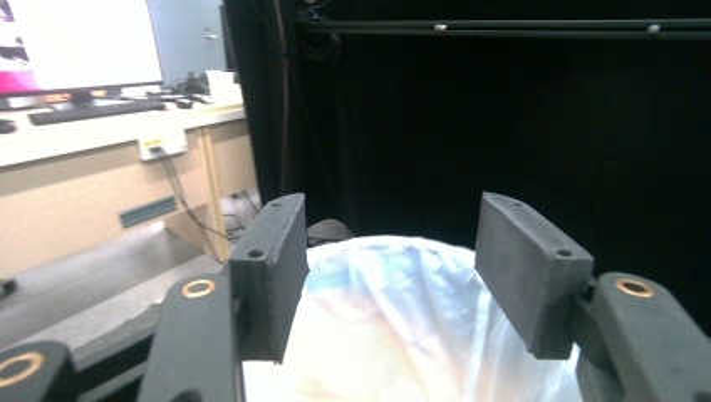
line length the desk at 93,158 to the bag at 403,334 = 1.32 metres.
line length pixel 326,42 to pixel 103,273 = 1.45 metres.
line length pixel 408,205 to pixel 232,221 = 1.16 metres.
